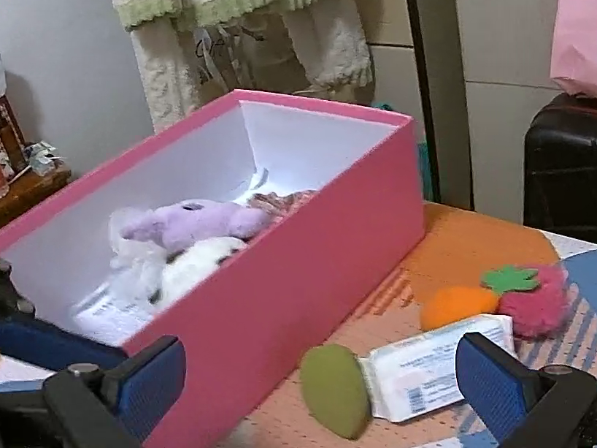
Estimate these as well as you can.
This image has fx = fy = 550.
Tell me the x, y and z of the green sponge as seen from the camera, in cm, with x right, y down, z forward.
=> [0.9, 9.8, 30.9]
